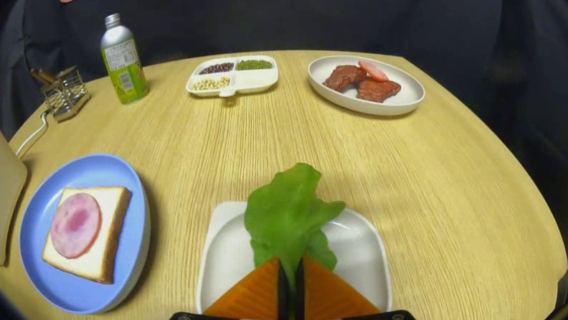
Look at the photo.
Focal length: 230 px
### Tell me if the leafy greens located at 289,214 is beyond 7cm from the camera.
Yes.

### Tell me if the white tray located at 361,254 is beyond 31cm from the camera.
No.

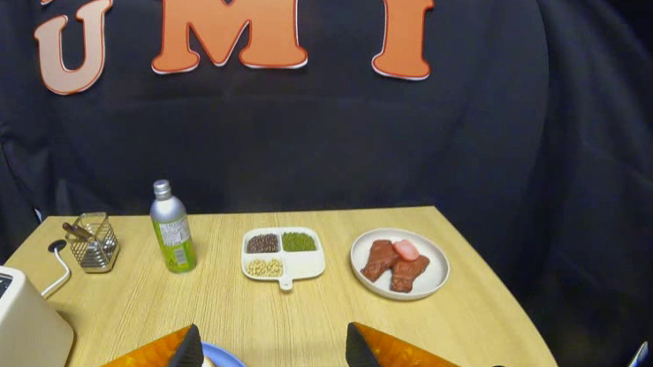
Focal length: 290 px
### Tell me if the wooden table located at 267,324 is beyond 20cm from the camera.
Yes.

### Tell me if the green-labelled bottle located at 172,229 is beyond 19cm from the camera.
Yes.

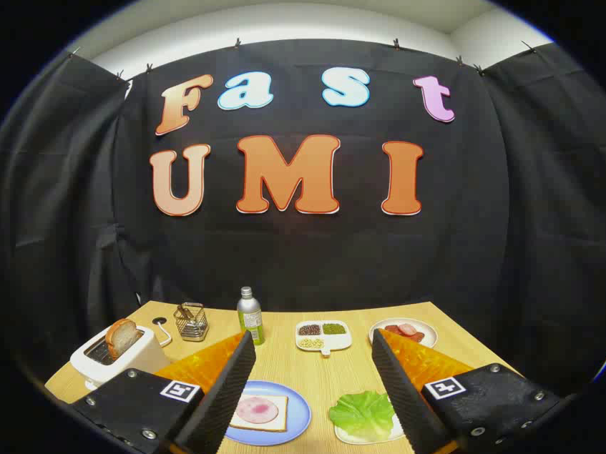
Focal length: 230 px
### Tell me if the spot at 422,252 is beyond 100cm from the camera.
No.

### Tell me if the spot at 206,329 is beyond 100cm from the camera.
No.

